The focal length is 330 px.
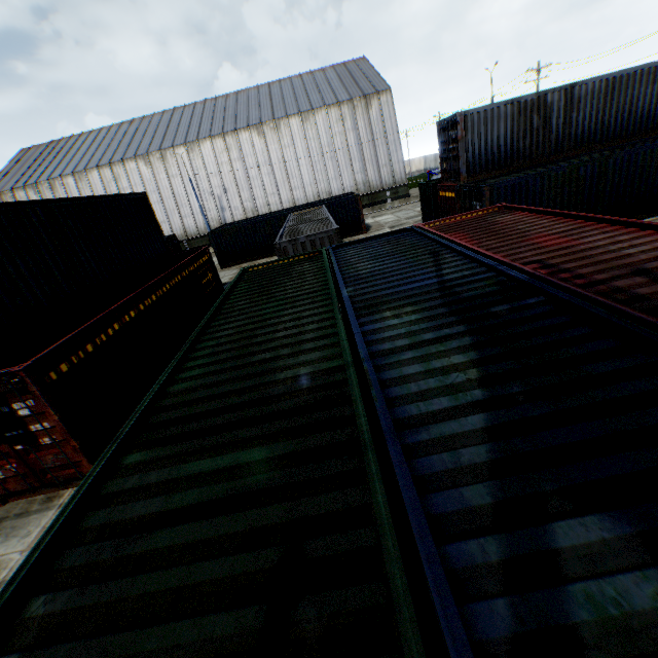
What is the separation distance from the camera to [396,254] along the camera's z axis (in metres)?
7.62

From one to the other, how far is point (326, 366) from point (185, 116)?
49613 millimetres

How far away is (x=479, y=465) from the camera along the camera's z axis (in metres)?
2.25

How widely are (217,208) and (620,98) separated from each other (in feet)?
113

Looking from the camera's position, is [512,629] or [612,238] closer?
[512,629]

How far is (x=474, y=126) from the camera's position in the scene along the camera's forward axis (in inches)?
586

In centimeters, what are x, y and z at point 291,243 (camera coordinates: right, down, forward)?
(-144, -330, 1266)

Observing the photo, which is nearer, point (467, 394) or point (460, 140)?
point (467, 394)

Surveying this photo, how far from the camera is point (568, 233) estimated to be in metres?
6.09

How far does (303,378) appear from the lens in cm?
376

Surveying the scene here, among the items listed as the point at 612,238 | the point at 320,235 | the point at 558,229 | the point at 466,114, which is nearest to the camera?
the point at 612,238

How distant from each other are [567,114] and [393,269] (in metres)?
15.2

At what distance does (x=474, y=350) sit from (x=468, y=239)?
4697 millimetres

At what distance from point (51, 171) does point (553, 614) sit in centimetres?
5309

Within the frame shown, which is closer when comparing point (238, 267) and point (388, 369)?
point (388, 369)

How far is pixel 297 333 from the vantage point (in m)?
4.90

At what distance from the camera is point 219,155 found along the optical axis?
36375 mm

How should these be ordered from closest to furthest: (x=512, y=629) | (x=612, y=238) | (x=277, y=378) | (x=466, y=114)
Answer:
(x=512, y=629), (x=277, y=378), (x=612, y=238), (x=466, y=114)

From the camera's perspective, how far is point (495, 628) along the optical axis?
1482mm

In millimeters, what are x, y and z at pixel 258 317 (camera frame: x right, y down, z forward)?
(-1274, -214, 5953)

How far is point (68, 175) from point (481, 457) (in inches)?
1935

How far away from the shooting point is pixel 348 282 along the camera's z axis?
6590 mm

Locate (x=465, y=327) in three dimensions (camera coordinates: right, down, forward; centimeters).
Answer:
(162, -2, 392)
